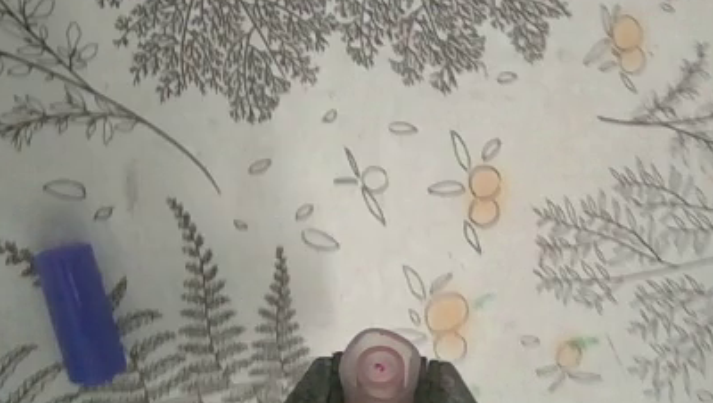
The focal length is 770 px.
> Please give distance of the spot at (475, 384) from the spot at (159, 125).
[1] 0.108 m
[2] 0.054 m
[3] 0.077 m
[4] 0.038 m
[1]
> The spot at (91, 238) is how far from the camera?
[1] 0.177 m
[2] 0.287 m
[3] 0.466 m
[1]
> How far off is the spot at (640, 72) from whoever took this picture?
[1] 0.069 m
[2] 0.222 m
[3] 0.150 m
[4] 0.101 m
[2]
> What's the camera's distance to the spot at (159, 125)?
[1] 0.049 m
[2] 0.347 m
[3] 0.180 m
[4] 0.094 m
[3]
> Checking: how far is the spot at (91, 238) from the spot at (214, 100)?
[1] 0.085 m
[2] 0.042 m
[2]
